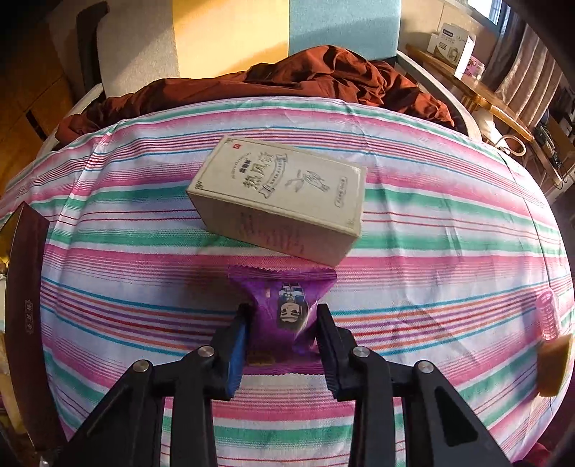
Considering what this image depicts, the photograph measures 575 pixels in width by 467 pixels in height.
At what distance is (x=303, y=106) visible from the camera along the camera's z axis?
22.4 centimetres

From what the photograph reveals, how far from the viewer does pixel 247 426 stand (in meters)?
0.102

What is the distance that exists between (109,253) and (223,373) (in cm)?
15.3

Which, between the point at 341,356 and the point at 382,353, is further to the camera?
the point at 382,353

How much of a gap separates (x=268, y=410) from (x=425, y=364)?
9.4cm

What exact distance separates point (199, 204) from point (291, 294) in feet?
0.241

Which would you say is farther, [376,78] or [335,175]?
[376,78]

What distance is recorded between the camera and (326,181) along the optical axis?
0.115m

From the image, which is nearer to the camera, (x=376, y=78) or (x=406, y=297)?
(x=406, y=297)

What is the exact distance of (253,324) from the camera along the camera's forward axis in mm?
97

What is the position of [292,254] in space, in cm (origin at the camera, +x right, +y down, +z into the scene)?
(0.6, 0.2, 14.5)

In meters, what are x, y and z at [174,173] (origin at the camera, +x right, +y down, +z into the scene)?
(-0.100, -0.071, 0.178)

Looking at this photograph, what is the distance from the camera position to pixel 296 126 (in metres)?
0.205

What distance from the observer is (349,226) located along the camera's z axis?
10.5 cm

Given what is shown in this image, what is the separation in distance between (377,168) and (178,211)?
182 mm

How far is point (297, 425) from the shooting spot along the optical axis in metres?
0.104

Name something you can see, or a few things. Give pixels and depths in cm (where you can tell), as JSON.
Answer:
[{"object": "purple snack packet", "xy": [283, 308], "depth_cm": 9.7}, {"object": "beige carton", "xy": [283, 200], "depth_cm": 10.9}, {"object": "pink hair roller", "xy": [548, 316]}]

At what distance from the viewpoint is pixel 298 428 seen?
0.337ft
